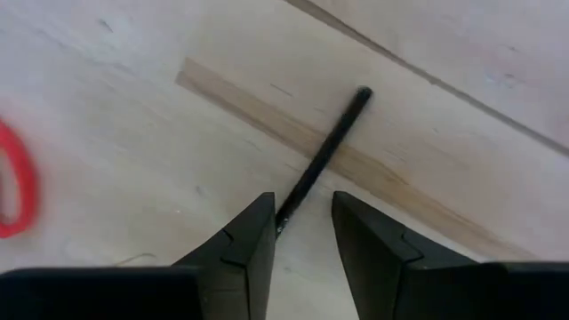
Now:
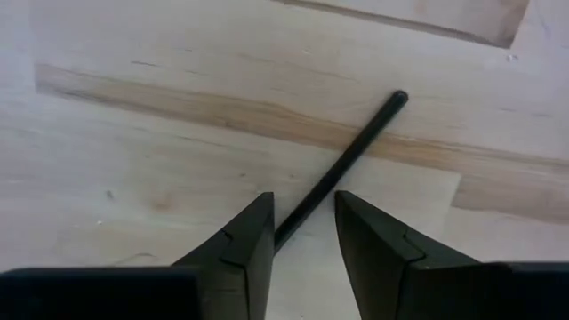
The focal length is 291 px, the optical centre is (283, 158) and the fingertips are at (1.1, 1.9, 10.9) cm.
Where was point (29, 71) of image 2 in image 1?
[178, 63]
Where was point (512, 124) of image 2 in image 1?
out of view
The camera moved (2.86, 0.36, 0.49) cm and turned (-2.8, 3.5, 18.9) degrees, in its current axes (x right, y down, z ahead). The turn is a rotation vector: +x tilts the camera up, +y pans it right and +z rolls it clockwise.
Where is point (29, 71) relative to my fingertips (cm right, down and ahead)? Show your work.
Match in image 1: (178, 63)
Lens distortion: small
Corrected for the turn = (178, 63) rotated by (2.8, -3.5, -18.9) degrees = (127, 88)
Parallax in x = 127 - 29 = 98 px
Pixels from centre = 127 - 283 = -156 px
Depth = (focal length × move right - pixels from centre × move ahead) / parallax = (291 × 2.86 - (-156) × 0.49) / 98 = (832.26 - (-76.44)) / 98 = 908.7 / 98 = 9.3 cm
Right of the camera = (x - centre x) × depth / focal length = (29 - 283) × 9.3 / 291 = -8.1 cm
Down from the camera = (y - centre y) × depth / focal length = (71 - 158) × 9.3 / 291 = -2.8 cm
From the fingertips = (right, down, depth) - fingertips = (-8.1, -2.8, 9.3) - (1.1, 1.9, 10.9) = (-9.2, -4.7, -1.6) cm
Would closing now pinch that exact spot? no
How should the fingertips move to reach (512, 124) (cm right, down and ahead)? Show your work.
Match in image 1: out of view, so can't triangulate
Depth by eye ≈ 10.1 cm
Right of the camera ≈ 8.1 cm
Down from the camera ≈ -1.2 cm
From the fingertips = (right, down, depth) - fingertips = (8.1, -1.2, 10.1) - (1.1, 1.9, 10.9) = (7.0, -3.1, -0.8) cm
Would closing now pinch that exact spot? no
